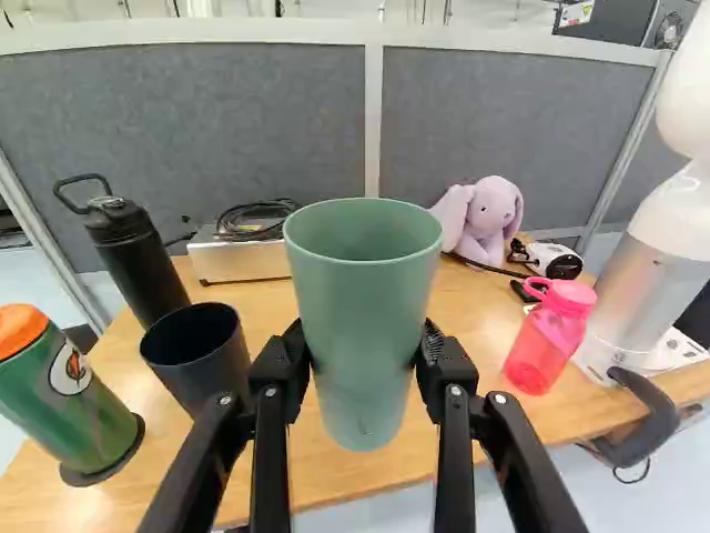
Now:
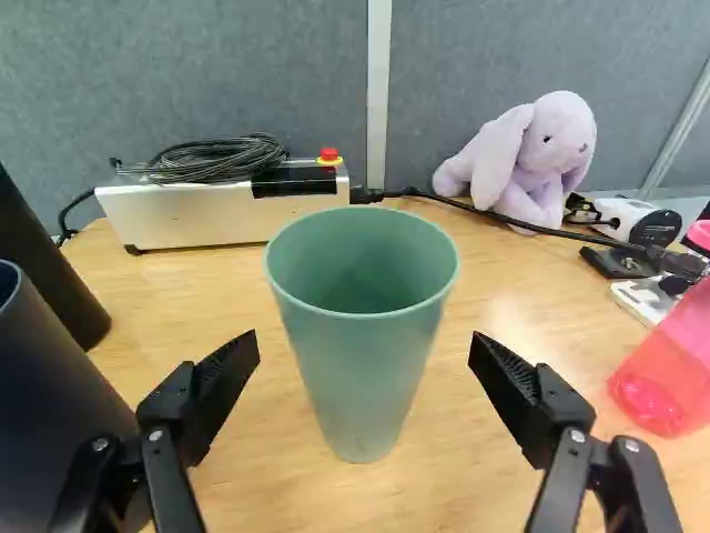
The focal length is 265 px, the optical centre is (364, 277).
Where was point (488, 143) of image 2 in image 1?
[448, 208]
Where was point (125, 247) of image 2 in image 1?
[200, 280]
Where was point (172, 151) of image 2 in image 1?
[229, 212]
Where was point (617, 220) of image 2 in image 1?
[538, 261]
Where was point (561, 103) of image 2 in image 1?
[492, 186]
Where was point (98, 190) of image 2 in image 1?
[188, 245]
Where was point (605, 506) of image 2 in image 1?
on the gripper
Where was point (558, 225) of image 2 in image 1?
[499, 264]
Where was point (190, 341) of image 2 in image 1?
[255, 342]
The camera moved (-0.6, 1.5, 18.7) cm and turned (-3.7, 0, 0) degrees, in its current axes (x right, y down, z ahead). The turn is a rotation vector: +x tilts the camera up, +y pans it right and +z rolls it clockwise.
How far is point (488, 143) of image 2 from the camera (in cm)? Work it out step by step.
Match in image 1: (448, 208)
Lens distortion: small
Without the rotation = (448, 208) rotated by (3.7, 0, 0) degrees = (450, 189)
Shift in y = 189 - 143 = 46 px
Pixels from centre = 189 - 277 = -88 px
Depth = (focal length * move down - pixels from centre * move ahead) / shift = (265 * 1.5 - (-88) * 18.7) / 46 = (397.5 - (-1645.6)) / 46 = 2043.1 / 46 = 44.4 cm
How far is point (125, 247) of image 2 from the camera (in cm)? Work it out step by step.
Match in image 1: (200, 280)
Lens distortion: small
Without the rotation = (200, 280) rotated by (3.7, 0, 0) degrees = (200, 263)
Shift in x = 200 - 125 = 75 px
Pixels from centre = 200 - 364 = -164 px
Depth = (focal length * move right - pixels from centre * move ahead) / shift = (265 * (-0.6) - (-164) * 18.7) / 75 = (-159 - (-3066.8)) / 75 = 2907.8 / 75 = 38.8 cm
